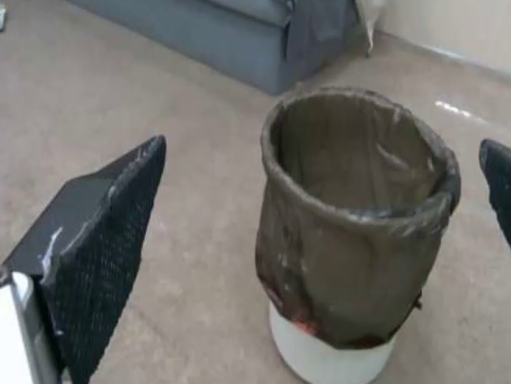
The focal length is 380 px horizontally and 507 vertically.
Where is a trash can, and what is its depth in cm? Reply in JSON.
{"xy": [363, 187], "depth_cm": 62.4}
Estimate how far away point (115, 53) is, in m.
1.285
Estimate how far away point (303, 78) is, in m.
1.270
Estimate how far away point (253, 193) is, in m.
0.843
